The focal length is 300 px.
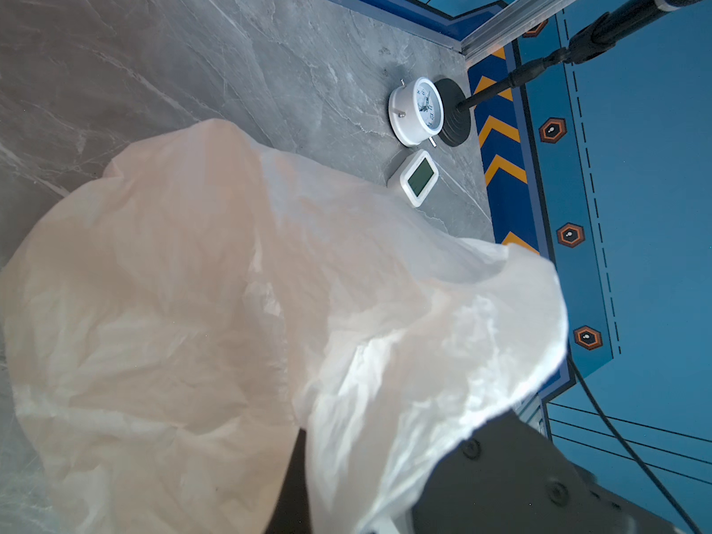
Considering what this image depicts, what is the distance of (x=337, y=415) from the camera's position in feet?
0.297

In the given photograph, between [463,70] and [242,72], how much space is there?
50.4cm

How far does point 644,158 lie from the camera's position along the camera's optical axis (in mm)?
562

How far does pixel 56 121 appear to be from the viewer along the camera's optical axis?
0.208m

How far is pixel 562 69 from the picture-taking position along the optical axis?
23.96 inches

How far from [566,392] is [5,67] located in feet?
3.175

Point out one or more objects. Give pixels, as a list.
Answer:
- plastic bag (225, 301)

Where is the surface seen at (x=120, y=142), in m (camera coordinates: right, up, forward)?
(-0.206, 0.102, 0.236)

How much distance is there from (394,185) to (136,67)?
0.330 m

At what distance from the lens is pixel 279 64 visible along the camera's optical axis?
0.350 meters

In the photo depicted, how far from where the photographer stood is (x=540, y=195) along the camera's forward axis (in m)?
0.675

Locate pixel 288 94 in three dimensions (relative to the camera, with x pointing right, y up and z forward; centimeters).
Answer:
(-8.4, 19.7, 35.5)

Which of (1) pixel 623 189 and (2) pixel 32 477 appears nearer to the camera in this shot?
(2) pixel 32 477

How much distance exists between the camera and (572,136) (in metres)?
0.621

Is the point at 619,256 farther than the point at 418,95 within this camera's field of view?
Yes

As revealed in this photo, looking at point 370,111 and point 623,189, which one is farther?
point 623,189

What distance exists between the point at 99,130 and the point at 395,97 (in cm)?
38.3

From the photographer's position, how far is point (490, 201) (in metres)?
0.745
